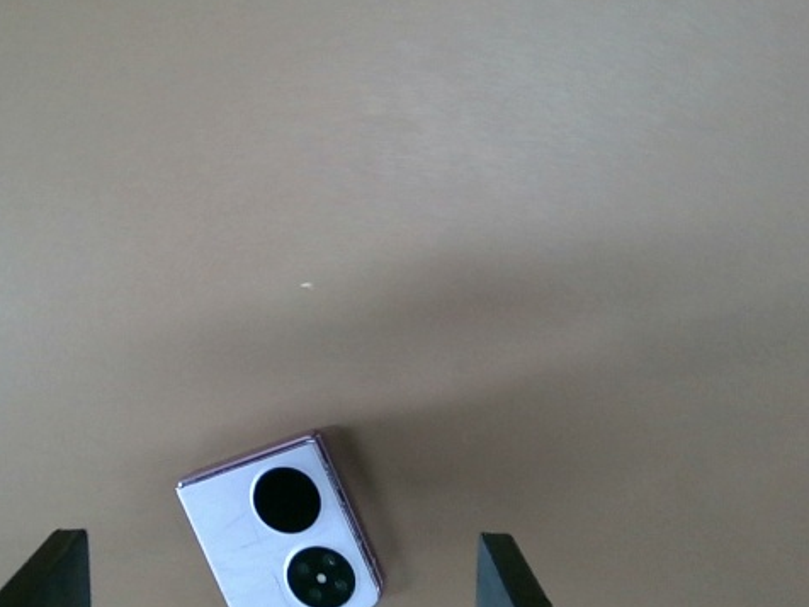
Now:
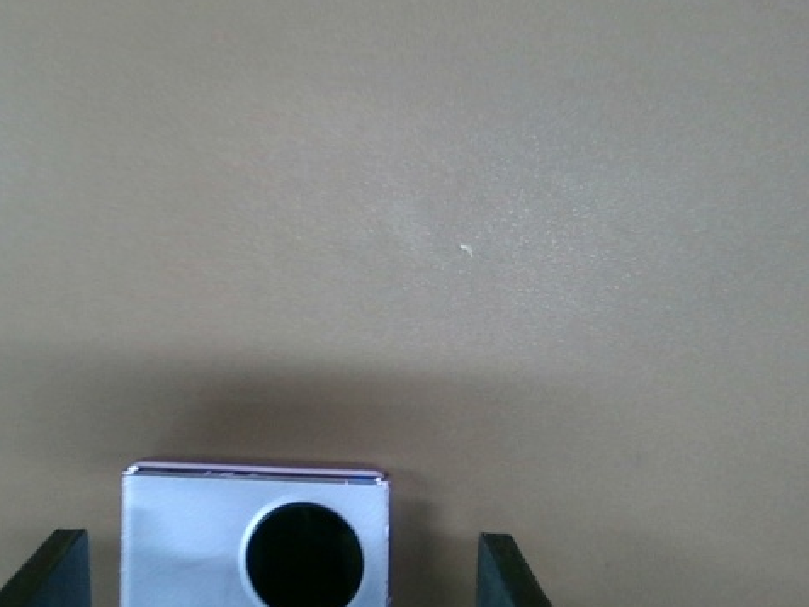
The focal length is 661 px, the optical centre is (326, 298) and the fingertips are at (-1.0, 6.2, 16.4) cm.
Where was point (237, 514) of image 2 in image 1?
[241, 488]
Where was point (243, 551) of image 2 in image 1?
[253, 507]
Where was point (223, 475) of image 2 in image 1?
[225, 470]
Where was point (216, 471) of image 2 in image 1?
[221, 470]
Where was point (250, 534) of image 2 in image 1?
[253, 496]
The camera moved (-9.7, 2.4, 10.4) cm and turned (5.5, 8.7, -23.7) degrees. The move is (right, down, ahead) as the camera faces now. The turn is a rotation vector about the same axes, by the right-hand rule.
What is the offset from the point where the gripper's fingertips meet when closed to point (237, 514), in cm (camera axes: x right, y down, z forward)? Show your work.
Same point in image 1: (241, 488)
Lens distortion: small
Corrected for the turn = (241, 488) rotated by (-5.5, -8.7, 23.7) degrees = (46, 491)
Disparity in x = 46 − 237 = -191 px
Pixels from centre = 46 − 326 = -280 px
Depth = (focal length × move right − pixels from centre × move ahead) / disparity = (661 × (-9.7) − (-280) × 10.4) / (-191) = (-6411.7 − (-2912)) / (-191) = -3499.7 / (-191) = 18.3 cm
Right of the camera = (x − centre x) × depth / focal length = (237 − 326) × 18.3 / 661 = -2.5 cm
Down from the camera = (y − centre y) × depth / focal length = (514 − 298) × 18.3 / 661 = 6.0 cm
Offset = (right, down, depth) − fingertips = (-2.5, 6.0, 18.3) − (-1.0, 6.2, 16.4) = (-1.5, -0.2, 1.9) cm
Between the fingers? no
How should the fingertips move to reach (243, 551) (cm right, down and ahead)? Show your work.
Same point in image 1: (253, 507)
Lens distortion: small
Corrected for the turn = (253, 507) rotated by (-5.5, -8.7, 23.7) degrees = (49, 515)
Disparity in x = 49 − 243 = -194 px
Pixels from centre = 49 − 326 = -277 px
Depth = (focal length × move right − pixels from centre × move ahead) / disparity = (661 × (-9.7) − (-277) × 10.4) / (-194) = (-6411.7 − (-2880.8)) / (-194) = -3530.9 / (-194) = 18.2 cm
Right of the camera = (x − centre x) × depth / focal length = (243 − 326) × 18.2 / 661 = -2.3 cm
Down from the camera = (y − centre y) × depth / focal length = (551 − 298) × 18.2 / 661 = 7.0 cm
Offset = (right, down, depth) − fingertips = (-2.3, 7.0, 18.2) − (-1.0, 6.2, 16.4) = (-1.3, 0.8, 1.8) cm
Between the fingers? no
